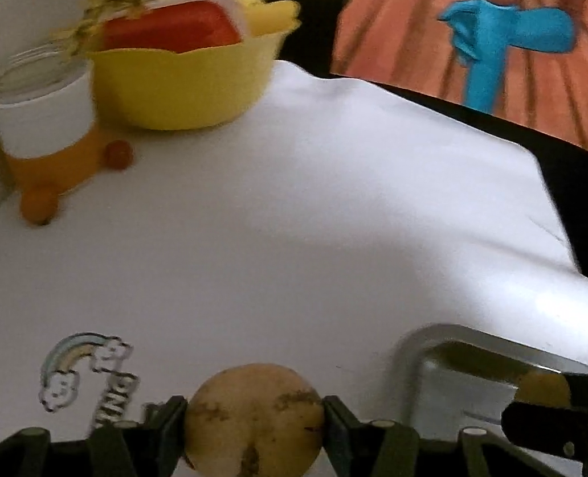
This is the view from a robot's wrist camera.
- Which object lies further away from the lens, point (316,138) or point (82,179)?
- point (316,138)
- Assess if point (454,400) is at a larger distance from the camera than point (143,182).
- no
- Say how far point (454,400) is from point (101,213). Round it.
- 27 cm
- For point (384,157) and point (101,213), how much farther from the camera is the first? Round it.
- 10 cm
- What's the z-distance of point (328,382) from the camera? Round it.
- 23 cm
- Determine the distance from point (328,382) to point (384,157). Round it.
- 24 cm
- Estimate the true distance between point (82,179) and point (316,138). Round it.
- 21 cm
